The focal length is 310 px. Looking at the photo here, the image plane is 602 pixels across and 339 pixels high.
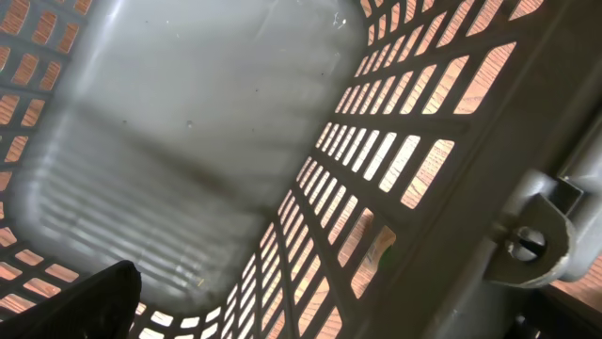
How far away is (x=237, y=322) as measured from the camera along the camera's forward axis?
0.24 metres

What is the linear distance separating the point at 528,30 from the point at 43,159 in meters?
0.37

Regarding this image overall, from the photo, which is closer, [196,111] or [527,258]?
[527,258]

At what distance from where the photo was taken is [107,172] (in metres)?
0.30

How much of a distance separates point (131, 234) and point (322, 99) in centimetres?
23.6

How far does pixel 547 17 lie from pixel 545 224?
61 millimetres

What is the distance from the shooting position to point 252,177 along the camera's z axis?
1.008ft

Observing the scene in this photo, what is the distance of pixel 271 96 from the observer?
0.29 metres

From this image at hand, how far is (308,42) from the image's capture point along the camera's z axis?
0.949 feet

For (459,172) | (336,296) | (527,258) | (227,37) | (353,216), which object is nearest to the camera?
(527,258)

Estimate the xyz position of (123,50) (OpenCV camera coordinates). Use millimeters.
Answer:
(-165, -111, 280)

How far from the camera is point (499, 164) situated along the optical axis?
0.254 feet

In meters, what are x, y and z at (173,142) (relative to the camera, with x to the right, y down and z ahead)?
(-0.126, -0.027, 0.297)

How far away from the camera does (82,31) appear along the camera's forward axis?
262 mm

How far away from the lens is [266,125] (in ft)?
0.98

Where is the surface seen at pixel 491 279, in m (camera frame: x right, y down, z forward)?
(0.043, 0.025, 0.069)

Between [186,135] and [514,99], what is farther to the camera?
[186,135]

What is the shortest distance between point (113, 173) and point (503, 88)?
32.4 cm

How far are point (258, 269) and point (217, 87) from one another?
0.567 feet

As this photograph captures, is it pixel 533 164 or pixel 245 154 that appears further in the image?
pixel 245 154

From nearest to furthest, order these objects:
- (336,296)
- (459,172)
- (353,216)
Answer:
(459,172) < (336,296) < (353,216)

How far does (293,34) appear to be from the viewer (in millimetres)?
287
